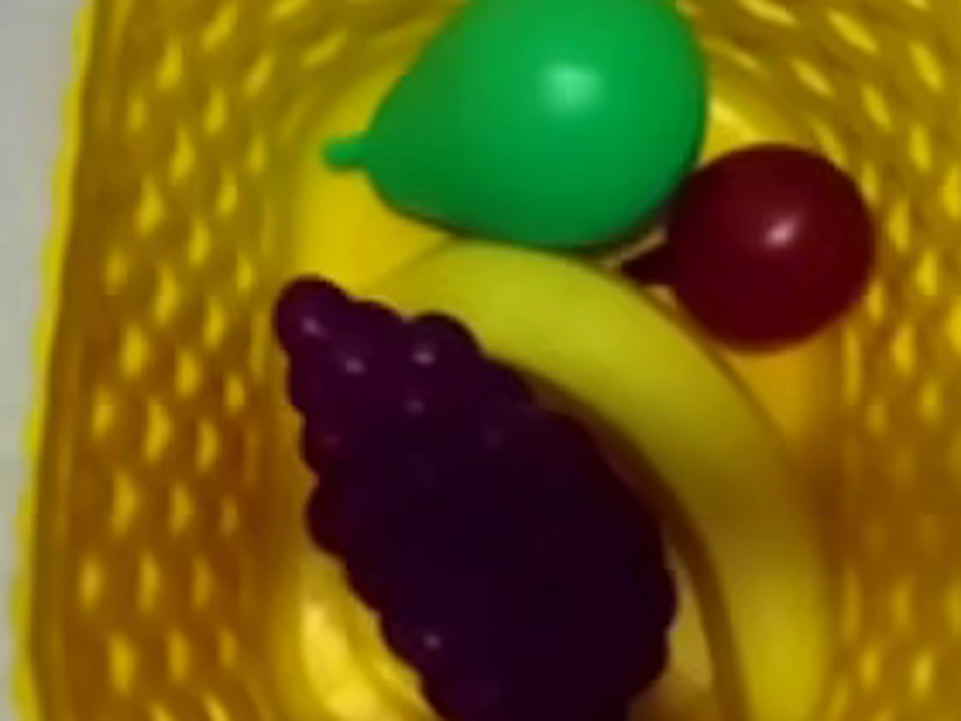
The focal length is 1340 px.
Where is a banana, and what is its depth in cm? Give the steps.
Pixel: (561, 321)
Edge pixels: (483, 245), (826, 670)
Apparent size = sqrt((826 - 483)**2 + (670 - 245)**2) = 546 px
Actual size ~ 12.0 cm
Distance from the camera = focal length * actual size / apparent size = 1340 * 12.0 / 546 = 29.5 cm
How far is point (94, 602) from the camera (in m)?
0.21
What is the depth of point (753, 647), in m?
0.29
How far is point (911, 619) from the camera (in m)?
0.28
